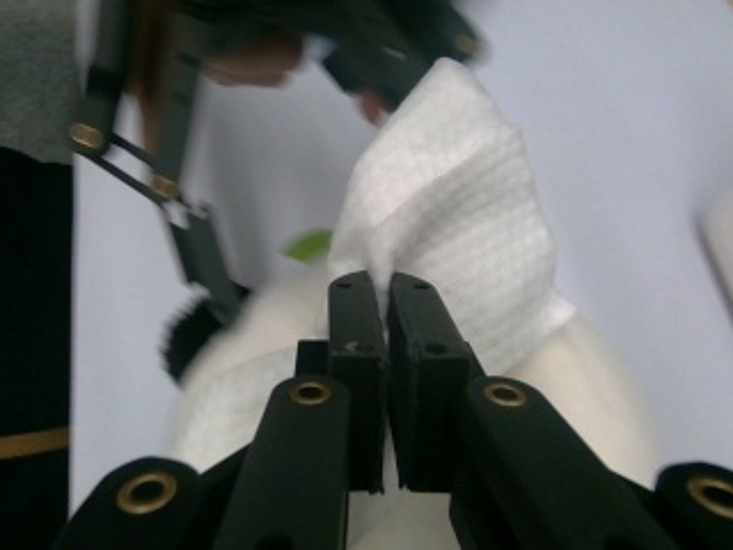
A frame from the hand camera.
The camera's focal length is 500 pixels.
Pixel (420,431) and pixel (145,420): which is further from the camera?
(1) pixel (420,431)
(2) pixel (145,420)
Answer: 2
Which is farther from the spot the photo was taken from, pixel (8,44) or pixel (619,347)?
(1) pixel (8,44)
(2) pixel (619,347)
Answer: 1
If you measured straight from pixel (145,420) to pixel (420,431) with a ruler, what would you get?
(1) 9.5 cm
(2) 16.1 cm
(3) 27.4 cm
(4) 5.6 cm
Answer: 2
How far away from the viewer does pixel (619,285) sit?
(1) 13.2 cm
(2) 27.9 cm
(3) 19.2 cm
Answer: 2
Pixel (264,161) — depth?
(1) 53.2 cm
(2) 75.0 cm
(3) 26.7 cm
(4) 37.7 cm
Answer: 3
